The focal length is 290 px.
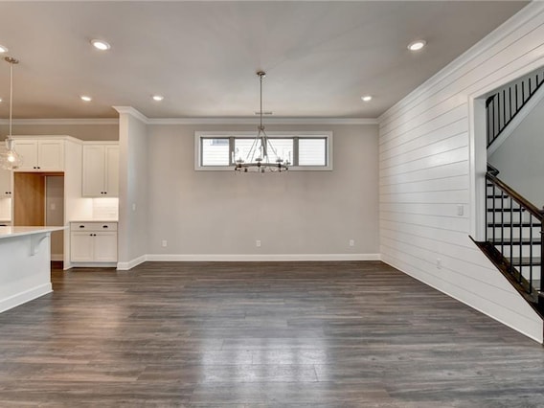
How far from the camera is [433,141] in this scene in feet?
13.3

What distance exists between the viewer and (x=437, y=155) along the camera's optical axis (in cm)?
396

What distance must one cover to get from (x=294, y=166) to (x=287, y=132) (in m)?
0.74

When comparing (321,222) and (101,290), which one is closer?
(101,290)

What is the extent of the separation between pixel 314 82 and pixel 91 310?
4204mm

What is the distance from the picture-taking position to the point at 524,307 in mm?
2642

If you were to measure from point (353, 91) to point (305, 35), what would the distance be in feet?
6.06

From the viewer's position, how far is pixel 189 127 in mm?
6275

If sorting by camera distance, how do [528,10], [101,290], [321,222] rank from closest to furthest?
[528,10]
[101,290]
[321,222]

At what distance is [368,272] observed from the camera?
509 centimetres

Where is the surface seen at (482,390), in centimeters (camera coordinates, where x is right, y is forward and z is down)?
(144, 189, 127)

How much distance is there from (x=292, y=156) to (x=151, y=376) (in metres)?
4.92

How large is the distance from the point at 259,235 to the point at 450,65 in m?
4.42

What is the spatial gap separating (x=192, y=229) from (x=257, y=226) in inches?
55.2

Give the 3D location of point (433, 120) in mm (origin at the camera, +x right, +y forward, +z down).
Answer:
(2355, 4069, -1220)

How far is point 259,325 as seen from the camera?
2.99 metres

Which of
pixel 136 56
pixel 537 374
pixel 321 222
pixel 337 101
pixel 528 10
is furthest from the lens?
pixel 321 222

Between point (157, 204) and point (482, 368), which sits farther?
point (157, 204)

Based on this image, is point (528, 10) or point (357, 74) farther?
point (357, 74)

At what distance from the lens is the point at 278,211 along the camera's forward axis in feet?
20.4

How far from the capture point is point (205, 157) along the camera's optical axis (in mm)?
6328

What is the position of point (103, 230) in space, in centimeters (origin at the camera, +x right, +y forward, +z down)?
(-324, 568, 51)

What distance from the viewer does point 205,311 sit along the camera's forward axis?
3383 millimetres
